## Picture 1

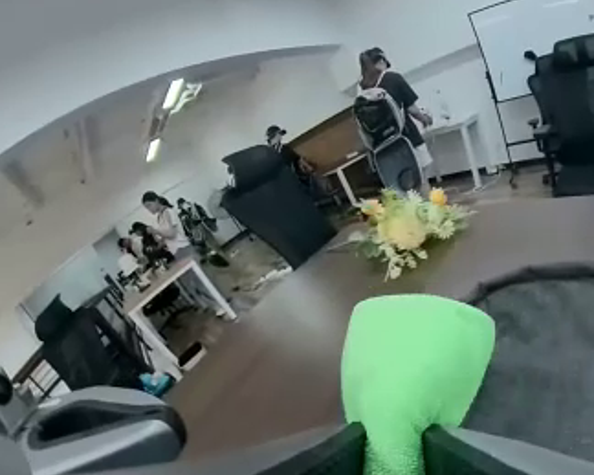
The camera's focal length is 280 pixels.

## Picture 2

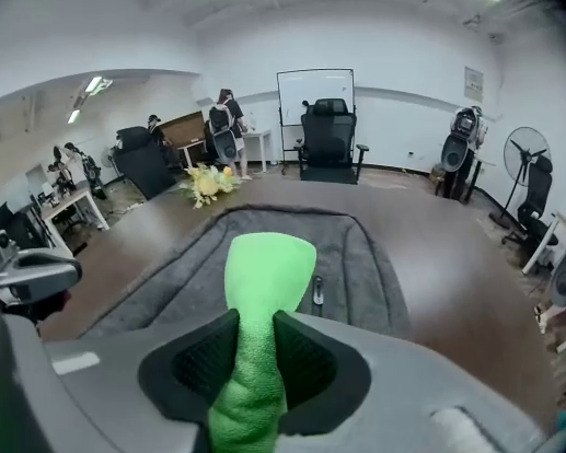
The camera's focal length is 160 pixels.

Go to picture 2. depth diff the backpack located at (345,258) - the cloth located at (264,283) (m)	0.1
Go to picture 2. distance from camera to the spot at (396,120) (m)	2.3
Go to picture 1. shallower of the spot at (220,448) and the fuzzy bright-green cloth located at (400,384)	fuzzy bright-green cloth located at (400,384)
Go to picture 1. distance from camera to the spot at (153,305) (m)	4.0
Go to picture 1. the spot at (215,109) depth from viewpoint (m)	5.5
